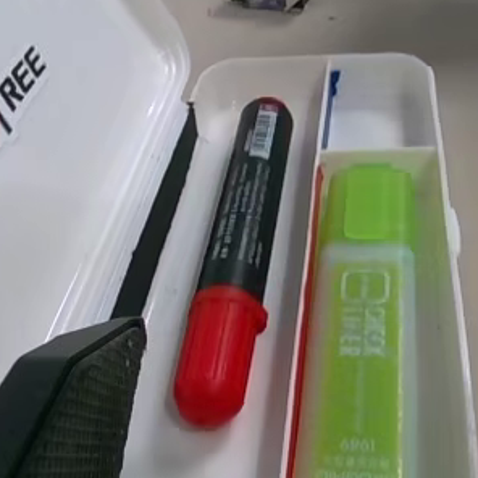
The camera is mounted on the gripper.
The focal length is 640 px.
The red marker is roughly 1.7 centimetres across.
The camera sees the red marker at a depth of 15.6 centimetres.
